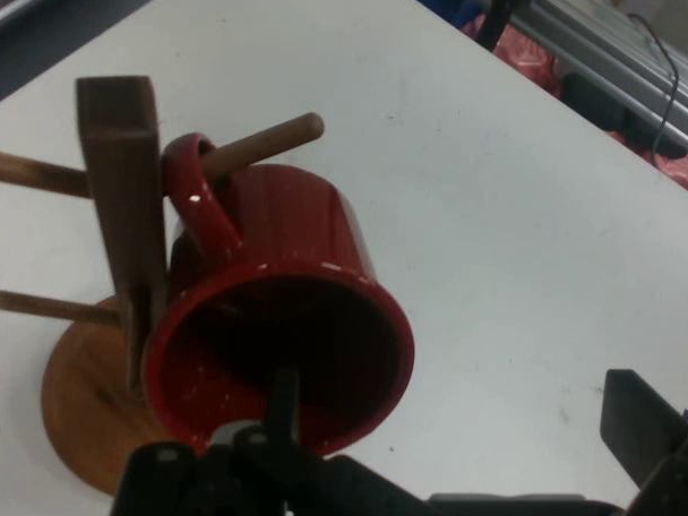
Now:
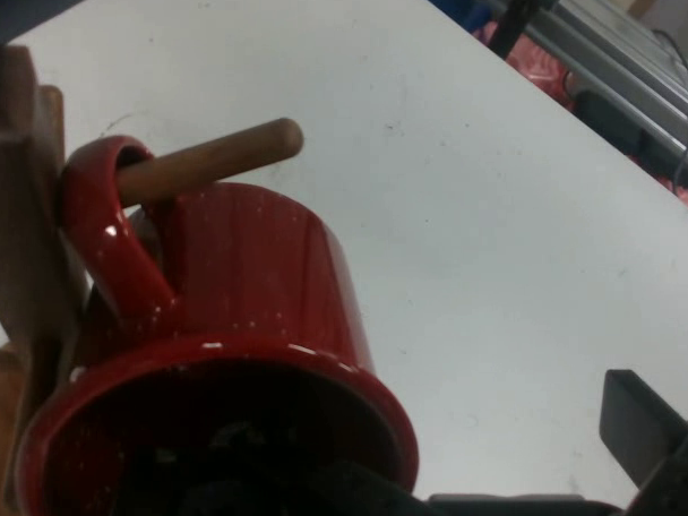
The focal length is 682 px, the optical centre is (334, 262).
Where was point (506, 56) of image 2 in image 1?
[493, 48]
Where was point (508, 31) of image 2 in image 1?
[492, 25]
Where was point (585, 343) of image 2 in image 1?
[571, 296]
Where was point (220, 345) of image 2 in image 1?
[276, 267]
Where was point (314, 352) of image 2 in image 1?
[339, 268]
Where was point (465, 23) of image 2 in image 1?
[454, 19]
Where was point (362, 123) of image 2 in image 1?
[366, 116]
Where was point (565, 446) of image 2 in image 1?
[556, 384]
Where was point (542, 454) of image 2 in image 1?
[536, 391]
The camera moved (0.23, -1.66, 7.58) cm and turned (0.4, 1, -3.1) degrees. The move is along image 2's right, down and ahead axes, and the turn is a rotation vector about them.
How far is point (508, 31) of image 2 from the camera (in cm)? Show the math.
In image 1: (492, 25)
Lens distortion: small
Corrected for the turn = (492, 25) rotated by (-0.4, -1, 3.1) degrees = (492, 40)
Parallax in x = 492 - 508 = -16 px
Pixels from centre = 492 - 334 = 158 px
Depth = (focal length · move right - pixels from centre · move ahead) / parallax = (682 · 0.23 - 158 · 7.58) / (-16) = (156.86 - 1197.64) / (-16) = -1040.78 / (-16) = 65.0 cm
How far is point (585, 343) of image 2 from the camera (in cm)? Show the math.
In image 1: (571, 296)
Lens distortion: small
Corrected for the turn = (571, 296) rotated by (-0.4, -1, 3.1) degrees = (556, 313)
Parallax in y = 313 - 343 = -30 px
Pixels from centre = 313 - 262 = 51 px
Depth = (focal length · move down - pixels from centre · move ahead) / parallax = (682 · (-1.66) - 51 · 7.58) / (-30) = (-1132.12 - 386.58) / (-30) = -1518.7 / (-30) = 50.6 cm
